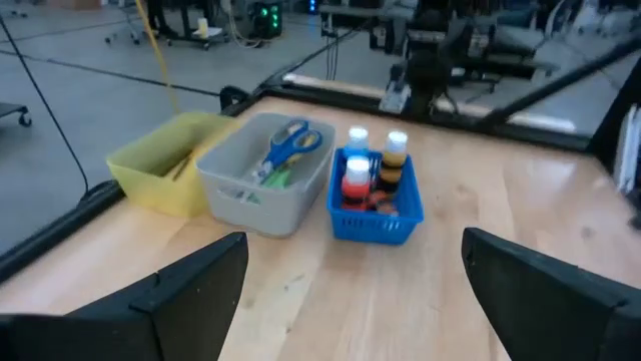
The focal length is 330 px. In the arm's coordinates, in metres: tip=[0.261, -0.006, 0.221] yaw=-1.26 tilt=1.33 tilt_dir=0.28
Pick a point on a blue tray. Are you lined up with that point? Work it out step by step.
Blue tray: pixel (376, 230)
Spot straight below the gripper: below the image
Error right in the image ≈ 0.073 m
Error up in the image ≈ 0.215 m
Image right, in the arm's axes = (cos(yaw), sin(yaw)) = (cos(-1.26), sin(-1.26)) = (0.306, -0.952)
Image up, in the arm's axes = (-sin(yaw), cos(yaw)) = (0.952, 0.306)
Move = error right × image right + error up × image up = 0.073 × (0.306, -0.952) + 0.215 × (0.952, 0.306) = (0.227, -0.004) m
New position = tip + move = (0.261, -0.006) + (0.227, -0.004) = (0.488, -0.010) m
Length of the move = √(0.227² + (-0.004)²) = 0.227 m
Lined up (within 0.02 m)? 0.227 ≥ 0.02, so no
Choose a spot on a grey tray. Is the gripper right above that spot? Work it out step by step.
Grey tray: pixel (255, 205)
Spot straight below the gripper: below the image
Error right in the image ≈ -0.073 m
Error up in the image ≈ 0.226 m
Image right, in the arm's axes = (cos(yaw), sin(yaw)) = (cos(-1.26), sin(-1.26)) = (0.306, -0.952)
Image up, in the arm's axes = (-sin(yaw), cos(yaw)) = (0.952, 0.306)
Move = error right × image right + error up × image up = -0.073 × (0.306, -0.952) + 0.226 × (0.952, 0.306) = (0.193, 0.139) m
New position = tip + move = (0.261, -0.006) + (0.193, 0.139) = (0.454, 0.133) m
Length of the move = √(0.193² + 0.139²) = 0.238 m
Lined up (within 0.02 m)? 0.238 ≥ 0.02, so no
